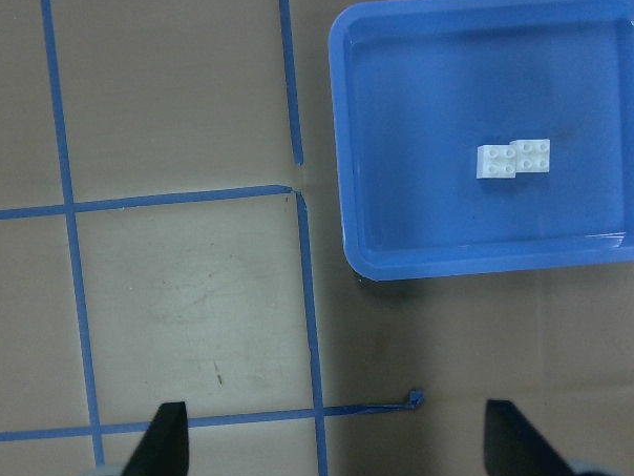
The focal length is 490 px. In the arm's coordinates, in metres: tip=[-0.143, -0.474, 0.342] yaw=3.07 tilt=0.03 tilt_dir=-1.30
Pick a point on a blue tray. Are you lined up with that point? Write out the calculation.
Blue tray: pixel (439, 77)
Spot straight below the gripper: (317, 261)
Offset right in the image ≈ 0.127 m
Offset up in the image ≈ 0.187 m
Image right, in the arm's axes = (cos(yaw), sin(yaw)) = (cos(3.07), sin(3.07)) = (-0.997, 0.072)
Image up, in the arm's axes = (-sin(yaw), cos(yaw)) = (-0.072, -0.997)
Move = offset right * image right + offset up * image up = 0.127 * (-0.997, 0.072) + 0.187 * (-0.072, -0.997) = (-0.140, -0.177) m
New position = tip + move = (-0.143, -0.474) + (-0.140, -0.177) = (-0.283, -0.651) m
Length of the move = sqrt((-0.140)^2 + (-0.177)^2) = 0.226 m
Lined up (within 0.02 m)? 0.226 >= 0.02, so no
